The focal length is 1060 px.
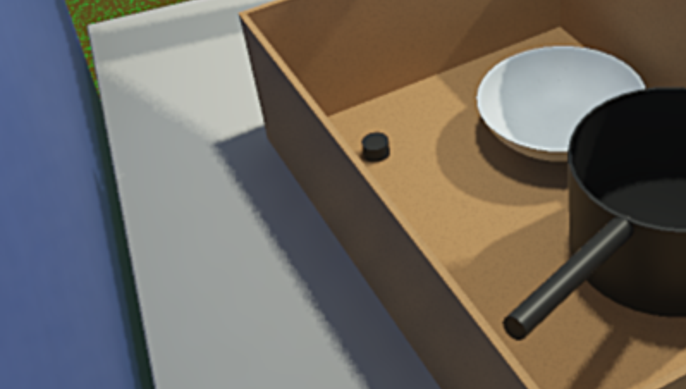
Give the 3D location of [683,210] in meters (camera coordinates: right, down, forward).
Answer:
(0.342, 0.017, 1.037)

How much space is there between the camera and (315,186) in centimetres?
108.1

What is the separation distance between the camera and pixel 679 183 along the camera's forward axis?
106.6cm

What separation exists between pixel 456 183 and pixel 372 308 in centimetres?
18.6

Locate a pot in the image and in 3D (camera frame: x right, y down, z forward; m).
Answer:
(674,185), at (0.342, -0.010, 1.065)

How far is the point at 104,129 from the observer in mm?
1443

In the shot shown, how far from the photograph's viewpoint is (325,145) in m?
0.974

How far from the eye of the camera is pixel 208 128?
1243 millimetres

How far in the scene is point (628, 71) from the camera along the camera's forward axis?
114.3cm

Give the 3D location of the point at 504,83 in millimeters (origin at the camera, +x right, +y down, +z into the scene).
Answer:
(182, -125, 1182)

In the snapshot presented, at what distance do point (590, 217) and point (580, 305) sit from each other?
9.4 centimetres

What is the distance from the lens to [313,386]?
952 mm

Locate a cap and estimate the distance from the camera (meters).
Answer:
(375, 147), 1.147 meters

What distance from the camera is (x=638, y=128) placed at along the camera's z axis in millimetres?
1039

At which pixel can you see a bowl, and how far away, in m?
[549,97], 1.190 m
